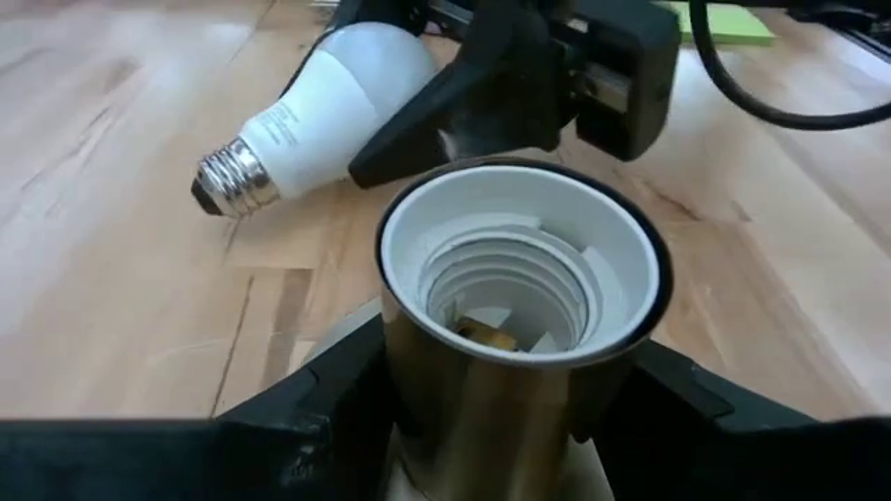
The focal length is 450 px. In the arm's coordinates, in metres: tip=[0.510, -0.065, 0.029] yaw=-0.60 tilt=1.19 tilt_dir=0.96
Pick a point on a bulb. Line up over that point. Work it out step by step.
Bulb: pixel (369, 67)
Spot straight below the gripper: (490, 333)
Offset right in the image ≈ -0.040 m
Offset up in the image ≈ 0.096 m
Image right, in the arm's axes = (cos(yaw), sin(yaw)) = (cos(-0.60), sin(-0.60)) = (0.825, -0.565)
Image up, in the arm's axes = (-sin(yaw), cos(yaw)) = (0.565, 0.825)
Move = offset right × image right + offset up × image up = -0.040 × (0.825, -0.565) + 0.096 × (0.565, 0.825) = (0.021, 0.102) m
Target = tip + move = (0.510, -0.065) + (0.021, 0.102) = (0.531, 0.037) m
Distance to move = √(0.021² + 0.102²) = 0.104 m
Lined up already (within 0.02 m)? 0.104 ≥ 0.02, so no
